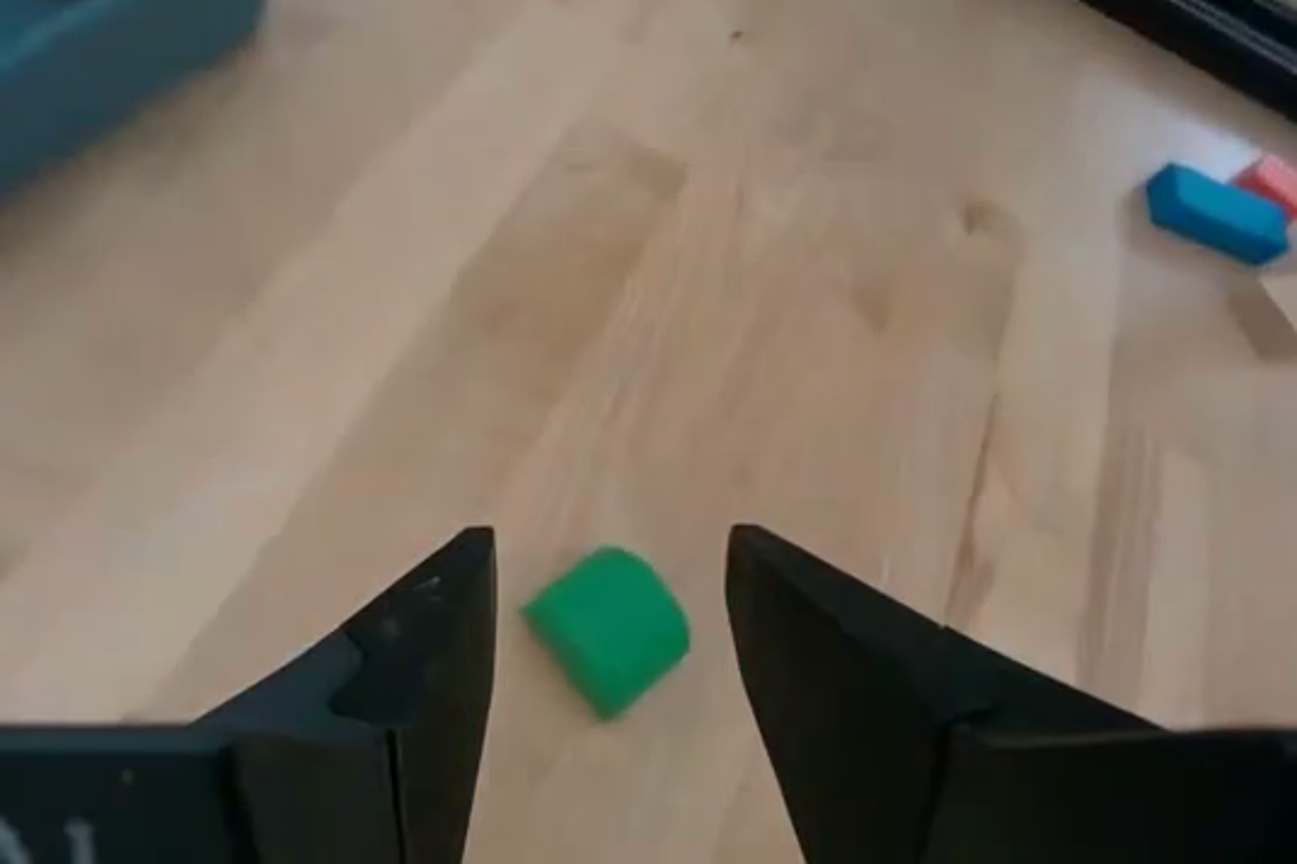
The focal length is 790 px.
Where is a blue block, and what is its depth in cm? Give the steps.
Pixel: (1218, 214)
Opposite edges: (1205, 245), (1230, 185)
Apparent size = sqrt((1230 - 1205)**2 + (245 - 185)**2) = 65 px
Real size ~ 3.0 cm
Depth = focal length * real size / apparent size = 790 * 3.0 / 65 = 36.5 cm
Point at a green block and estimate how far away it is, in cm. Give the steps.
Pixel: (606, 618)
Opposite edges: (570, 571), (655, 680)
Apparent size = sqrt((655 - 570)**2 + (680 - 571)**2) = 138 px
Real size ~ 3.5 cm
Depth = focal length * real size / apparent size = 790 * 3.5 / 138 = 20.0 cm
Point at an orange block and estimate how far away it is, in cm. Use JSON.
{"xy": [1266, 177], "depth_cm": 37.6}
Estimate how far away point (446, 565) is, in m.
0.09
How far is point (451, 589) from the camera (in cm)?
8.3
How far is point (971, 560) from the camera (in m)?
0.26
